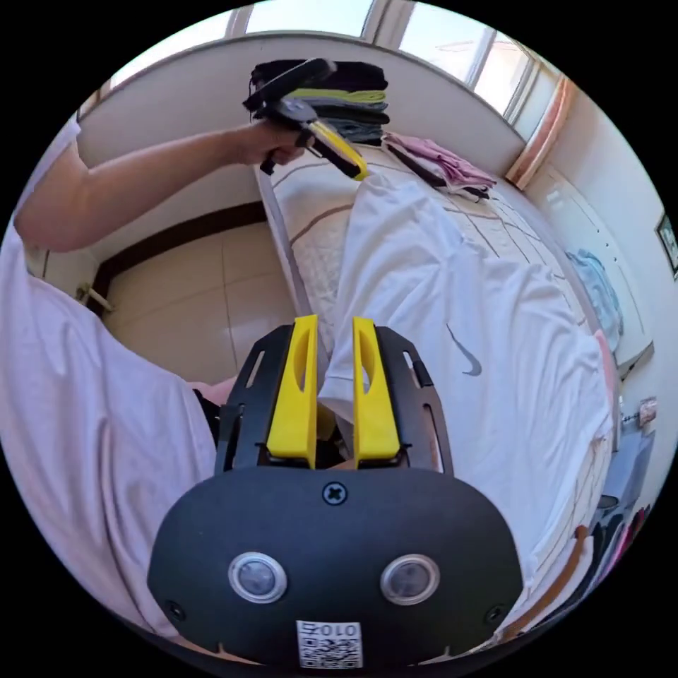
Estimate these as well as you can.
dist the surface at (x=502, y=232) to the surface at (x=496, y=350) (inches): 16.7
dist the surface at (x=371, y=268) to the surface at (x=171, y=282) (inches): 43.8
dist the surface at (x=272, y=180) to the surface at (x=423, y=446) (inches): 21.6
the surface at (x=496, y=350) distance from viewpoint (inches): 7.8
